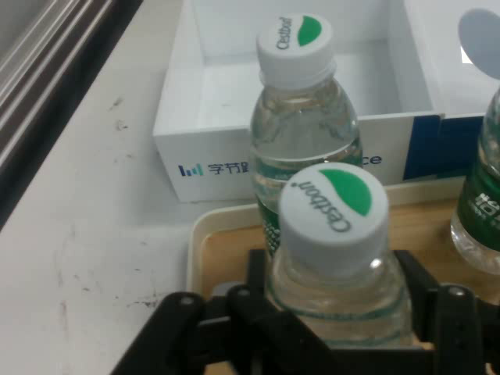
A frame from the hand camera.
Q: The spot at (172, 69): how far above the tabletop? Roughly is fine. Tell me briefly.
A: Relative to the tabletop, the height of the spot at (172, 69) is 8 cm.
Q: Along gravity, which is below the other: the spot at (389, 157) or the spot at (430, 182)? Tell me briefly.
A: Of the spot at (389, 157) and the spot at (430, 182), the spot at (430, 182) is lower.
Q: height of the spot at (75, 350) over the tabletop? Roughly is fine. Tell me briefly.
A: Measured up from the tabletop, the spot at (75, 350) is at 0 cm.
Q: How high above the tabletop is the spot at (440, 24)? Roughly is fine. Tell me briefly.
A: Relative to the tabletop, the height of the spot at (440, 24) is 7 cm.
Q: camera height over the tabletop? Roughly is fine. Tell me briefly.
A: The lens's height over the tabletop is 30 cm.
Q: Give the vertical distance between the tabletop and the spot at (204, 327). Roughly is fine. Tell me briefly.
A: The spot at (204, 327) is 18 cm above the tabletop.
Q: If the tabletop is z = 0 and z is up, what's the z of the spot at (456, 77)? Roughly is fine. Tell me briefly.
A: The spot at (456, 77) is 7 cm above the tabletop.
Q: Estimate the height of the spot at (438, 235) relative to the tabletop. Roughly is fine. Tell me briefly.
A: Relative to the tabletop, the height of the spot at (438, 235) is 0 cm.
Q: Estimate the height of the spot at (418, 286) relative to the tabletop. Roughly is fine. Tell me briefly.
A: Relative to the tabletop, the height of the spot at (418, 286) is 16 cm.
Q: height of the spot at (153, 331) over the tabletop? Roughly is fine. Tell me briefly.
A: Measured up from the tabletop, the spot at (153, 331) is at 19 cm.
